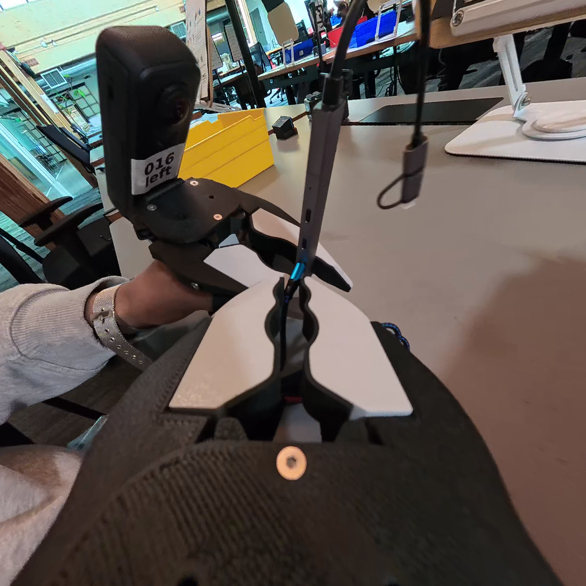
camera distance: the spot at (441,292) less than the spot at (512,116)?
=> Yes.
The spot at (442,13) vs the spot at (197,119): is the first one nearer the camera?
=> Yes.
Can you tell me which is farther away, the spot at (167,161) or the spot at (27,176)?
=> The spot at (27,176).
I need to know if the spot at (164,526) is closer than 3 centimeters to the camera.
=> No.
